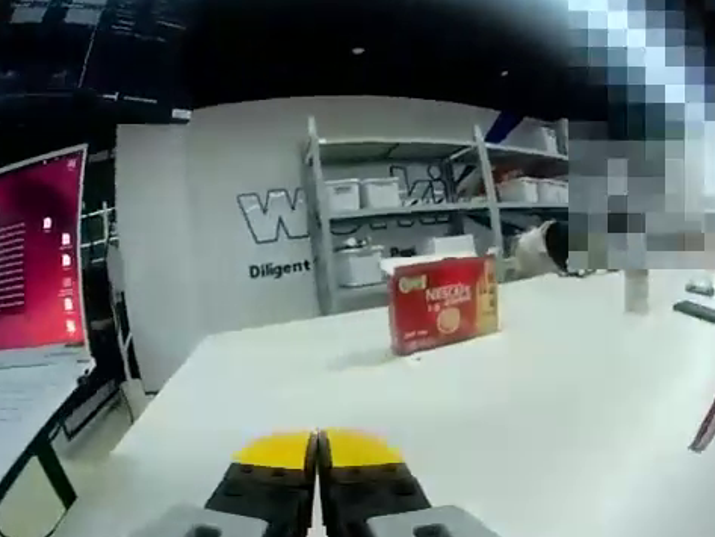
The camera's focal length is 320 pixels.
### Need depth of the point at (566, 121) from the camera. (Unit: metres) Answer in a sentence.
From the viewpoint of this photo, the point at (566, 121) is 3.079 metres away.

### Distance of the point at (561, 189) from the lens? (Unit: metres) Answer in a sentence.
From the lens, the point at (561, 189) is about 2.914 metres away.

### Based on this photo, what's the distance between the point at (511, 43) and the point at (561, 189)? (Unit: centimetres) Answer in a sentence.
The point at (561, 189) lies at a distance from the point at (511, 43) of about 163.6 centimetres.

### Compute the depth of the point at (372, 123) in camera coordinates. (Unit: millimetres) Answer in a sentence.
In camera coordinates, the point at (372, 123) has a depth of 2926 millimetres.

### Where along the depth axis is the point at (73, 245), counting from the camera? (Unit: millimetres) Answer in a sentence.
The depth of the point at (73, 245) is 229 millimetres.

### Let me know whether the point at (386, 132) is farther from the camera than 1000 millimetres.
yep

